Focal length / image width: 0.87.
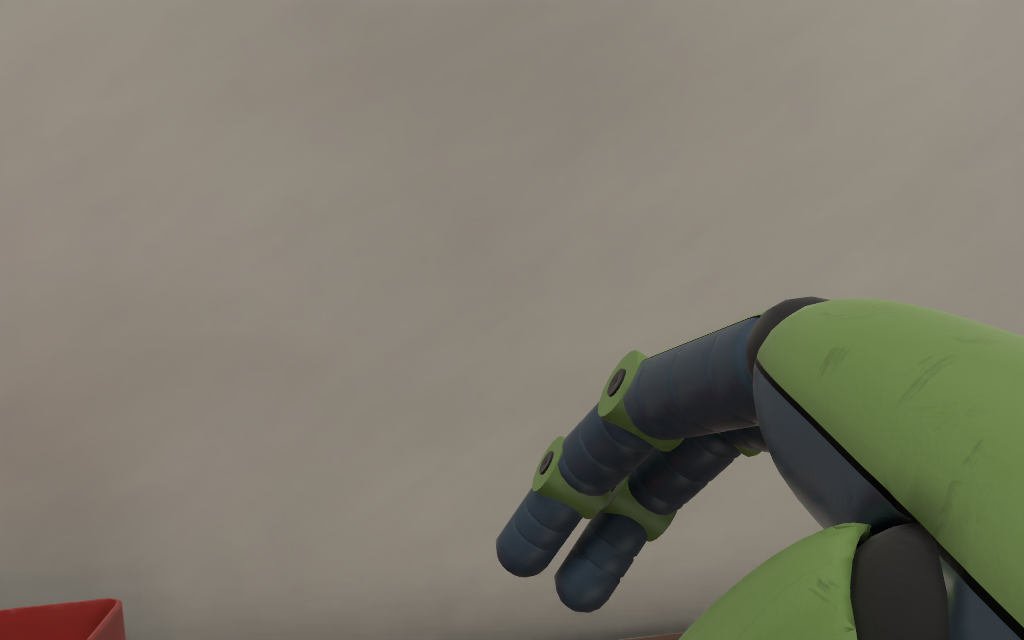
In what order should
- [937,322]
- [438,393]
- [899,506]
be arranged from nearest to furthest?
[899,506]
[937,322]
[438,393]

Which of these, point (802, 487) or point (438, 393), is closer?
point (802, 487)

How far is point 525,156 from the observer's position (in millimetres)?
402

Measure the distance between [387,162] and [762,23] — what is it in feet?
0.581

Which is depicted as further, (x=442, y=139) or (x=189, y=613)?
(x=189, y=613)

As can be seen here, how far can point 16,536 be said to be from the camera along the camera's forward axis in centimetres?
42.2

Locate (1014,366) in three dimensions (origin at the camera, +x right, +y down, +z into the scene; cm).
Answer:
(4.7, 0.4, 8.4)

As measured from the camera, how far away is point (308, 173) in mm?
399

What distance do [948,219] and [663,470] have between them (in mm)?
283

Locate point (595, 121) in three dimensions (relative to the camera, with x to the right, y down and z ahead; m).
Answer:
(0.037, -0.089, 0.401)

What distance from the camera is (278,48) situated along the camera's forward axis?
1.279 feet

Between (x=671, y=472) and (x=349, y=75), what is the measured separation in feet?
0.859

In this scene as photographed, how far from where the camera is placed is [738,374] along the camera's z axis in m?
0.135

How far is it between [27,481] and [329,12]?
10.10 inches

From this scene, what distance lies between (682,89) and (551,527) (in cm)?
25.6

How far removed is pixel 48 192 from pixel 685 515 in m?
0.328

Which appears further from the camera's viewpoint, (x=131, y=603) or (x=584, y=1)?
(x=131, y=603)

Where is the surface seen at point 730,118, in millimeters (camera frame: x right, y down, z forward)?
(98, -91, 403)

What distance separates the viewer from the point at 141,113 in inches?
15.44

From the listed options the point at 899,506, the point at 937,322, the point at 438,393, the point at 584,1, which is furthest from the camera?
the point at 438,393

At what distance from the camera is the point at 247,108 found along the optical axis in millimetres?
394

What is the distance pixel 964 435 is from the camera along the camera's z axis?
0.078 meters

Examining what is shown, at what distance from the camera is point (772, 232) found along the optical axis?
1.352 feet
